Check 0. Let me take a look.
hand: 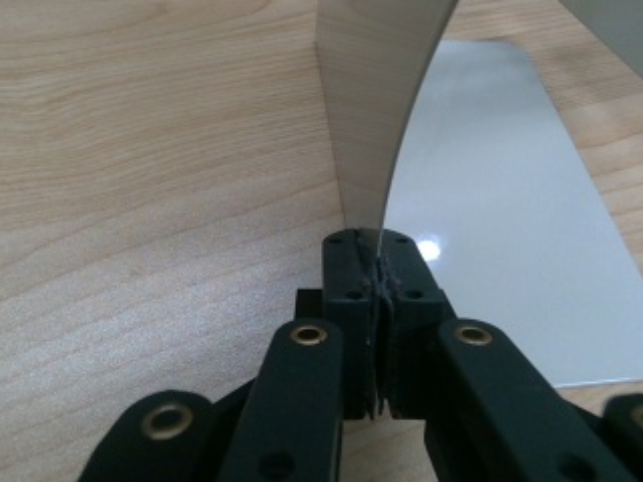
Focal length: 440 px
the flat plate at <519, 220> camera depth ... 5.3 inches.
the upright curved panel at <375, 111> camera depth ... 3.4 inches.
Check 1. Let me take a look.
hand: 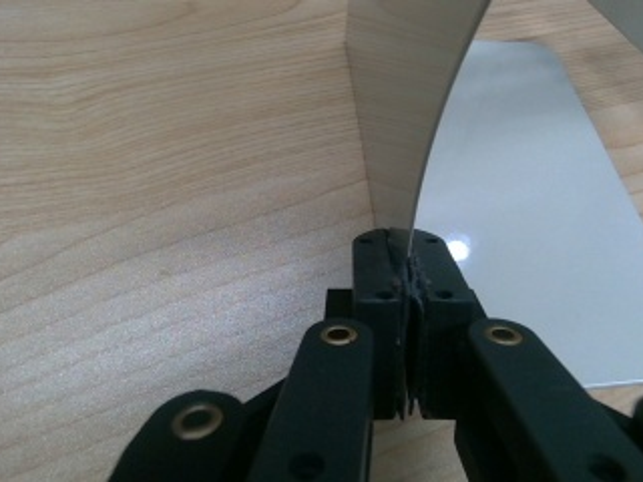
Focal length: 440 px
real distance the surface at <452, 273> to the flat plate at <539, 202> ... 2.8 inches.
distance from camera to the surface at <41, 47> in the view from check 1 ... 6.1 inches.
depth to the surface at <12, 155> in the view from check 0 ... 4.9 inches.
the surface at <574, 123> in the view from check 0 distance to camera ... 6.3 inches.
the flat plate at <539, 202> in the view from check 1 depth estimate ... 5.2 inches.
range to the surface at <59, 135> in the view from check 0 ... 5.1 inches.
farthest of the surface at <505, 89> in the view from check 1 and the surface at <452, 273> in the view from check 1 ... The surface at <505, 89> in the view from check 1.
